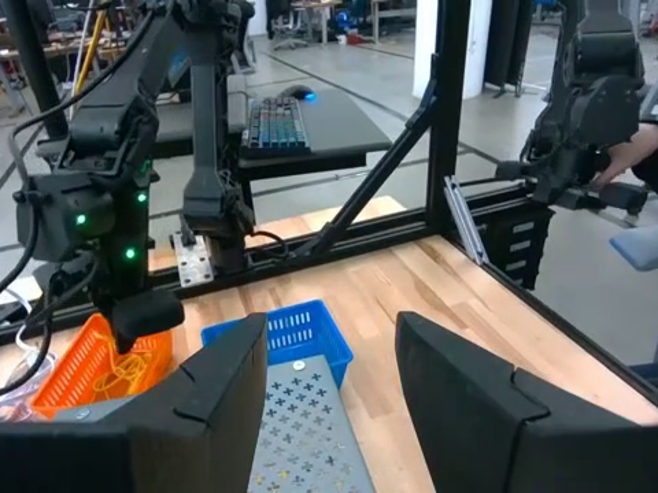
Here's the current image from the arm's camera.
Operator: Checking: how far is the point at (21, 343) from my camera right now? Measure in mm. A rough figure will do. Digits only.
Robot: 546
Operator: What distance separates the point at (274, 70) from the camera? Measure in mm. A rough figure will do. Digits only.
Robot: 5333
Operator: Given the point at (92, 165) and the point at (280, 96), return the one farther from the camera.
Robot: point at (280, 96)
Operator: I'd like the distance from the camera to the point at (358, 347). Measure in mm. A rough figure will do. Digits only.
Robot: 563
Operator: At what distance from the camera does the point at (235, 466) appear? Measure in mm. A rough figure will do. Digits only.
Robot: 70
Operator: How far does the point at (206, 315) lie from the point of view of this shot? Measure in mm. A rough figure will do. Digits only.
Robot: 629
